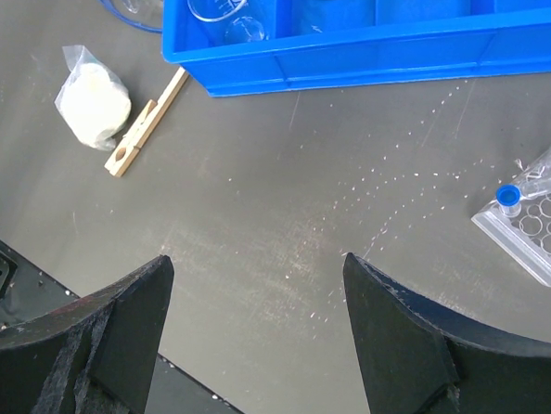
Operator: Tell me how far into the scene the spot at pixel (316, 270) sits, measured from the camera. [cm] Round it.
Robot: The camera is 34 centimeters from the spot at pixel (316, 270).
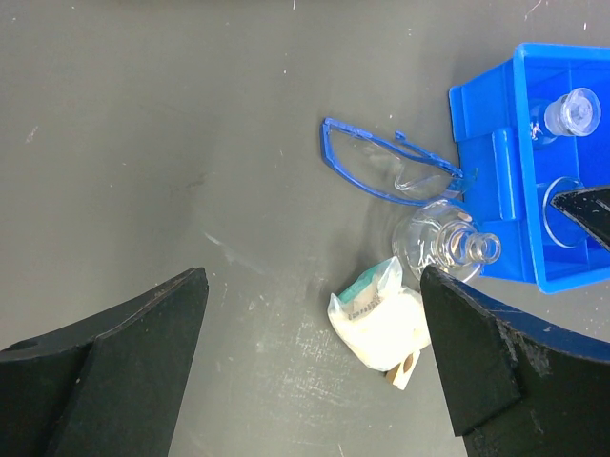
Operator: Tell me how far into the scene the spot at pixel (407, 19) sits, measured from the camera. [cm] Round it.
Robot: The camera is 35 centimeters from the spot at pixel (407, 19).
